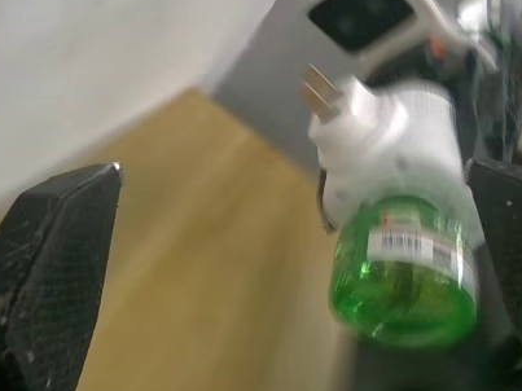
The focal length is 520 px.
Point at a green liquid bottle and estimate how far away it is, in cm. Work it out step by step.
Pixel: (404, 284)
Edge pixels: (401, 347), (407, 196)
Apparent span = √((407 - 401)² + (347 - 196)²) = 151 px
True span ≈ 4.8 cm
Distance from the camera = focal length × true span / apparent span = 520 × 4.8 / 151 = 16.5 cm
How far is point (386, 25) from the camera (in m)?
0.24
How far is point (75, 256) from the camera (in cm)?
7.7
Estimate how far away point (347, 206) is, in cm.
17.8
